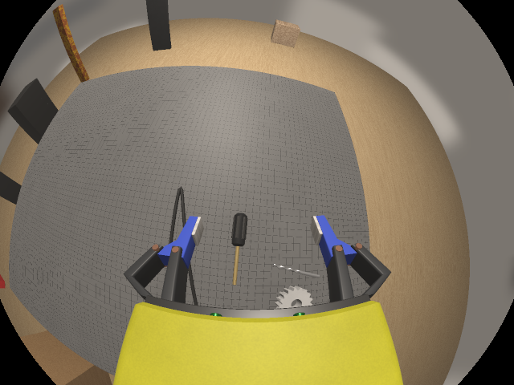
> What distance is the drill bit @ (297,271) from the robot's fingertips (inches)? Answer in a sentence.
The gap from the gripper tips to the drill bit @ (297,271) is around 5.7 inches.
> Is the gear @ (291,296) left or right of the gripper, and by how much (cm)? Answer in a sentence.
Compared with the fingertips, the gear @ (291,296) sits off to the side by 4.6 centimetres to the right.
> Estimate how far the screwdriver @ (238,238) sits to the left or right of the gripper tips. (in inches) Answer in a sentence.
The lateral move that lines the hand up with the screwdriver @ (238,238) is 0.9 inches to the left.
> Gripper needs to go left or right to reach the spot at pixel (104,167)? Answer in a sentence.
To reach the spot at pixel (104,167), the hand has to go left.
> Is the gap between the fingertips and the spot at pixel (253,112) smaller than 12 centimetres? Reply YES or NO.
NO
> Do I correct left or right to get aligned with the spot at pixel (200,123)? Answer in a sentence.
Relative to the end effector, the spot at pixel (200,123) falls on the left.
